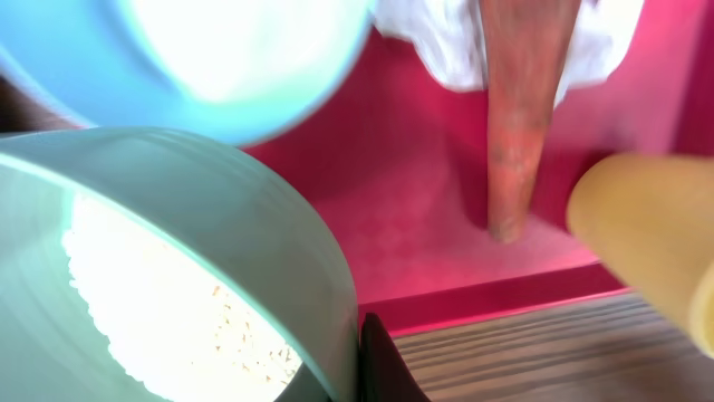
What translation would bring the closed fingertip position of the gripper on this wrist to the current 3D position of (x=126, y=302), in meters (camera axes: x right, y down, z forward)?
(-0.071, -0.003, 0.017)

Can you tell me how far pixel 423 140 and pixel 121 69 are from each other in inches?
5.18

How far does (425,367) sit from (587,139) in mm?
166

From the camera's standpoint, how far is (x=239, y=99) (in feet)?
0.515

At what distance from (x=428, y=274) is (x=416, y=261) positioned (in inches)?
0.46

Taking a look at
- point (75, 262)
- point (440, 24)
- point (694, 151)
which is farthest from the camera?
point (694, 151)

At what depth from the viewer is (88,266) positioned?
10.8cm

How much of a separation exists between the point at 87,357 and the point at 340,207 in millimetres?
114

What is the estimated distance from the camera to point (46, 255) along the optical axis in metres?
0.102

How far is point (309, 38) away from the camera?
0.149m

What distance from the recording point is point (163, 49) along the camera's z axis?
14.8cm

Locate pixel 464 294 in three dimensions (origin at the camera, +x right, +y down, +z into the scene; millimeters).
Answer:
(62, 53, 209)

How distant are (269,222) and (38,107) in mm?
148

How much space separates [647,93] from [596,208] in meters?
0.067

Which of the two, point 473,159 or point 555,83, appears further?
point 473,159

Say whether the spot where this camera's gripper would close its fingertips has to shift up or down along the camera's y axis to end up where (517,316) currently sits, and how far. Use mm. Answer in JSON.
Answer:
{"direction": "down", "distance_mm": 39}

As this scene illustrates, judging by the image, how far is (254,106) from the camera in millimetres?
157

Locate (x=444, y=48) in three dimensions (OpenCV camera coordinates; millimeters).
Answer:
(35, -63, 147)

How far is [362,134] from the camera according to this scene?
0.171m

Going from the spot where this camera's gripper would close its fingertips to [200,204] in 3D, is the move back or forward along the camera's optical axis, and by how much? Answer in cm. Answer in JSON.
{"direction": "back", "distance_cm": 3.1}

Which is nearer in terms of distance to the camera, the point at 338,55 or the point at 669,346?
the point at 338,55

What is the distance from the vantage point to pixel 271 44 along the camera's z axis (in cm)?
15.0

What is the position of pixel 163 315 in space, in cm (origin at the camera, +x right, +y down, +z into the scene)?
(-6.2, 3.6, 11.4)

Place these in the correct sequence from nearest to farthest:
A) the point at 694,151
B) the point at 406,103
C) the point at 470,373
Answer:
1. the point at 406,103
2. the point at 694,151
3. the point at 470,373

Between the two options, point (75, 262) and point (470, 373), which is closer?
point (75, 262)

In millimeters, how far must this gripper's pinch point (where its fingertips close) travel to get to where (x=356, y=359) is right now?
16

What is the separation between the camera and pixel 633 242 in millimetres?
150
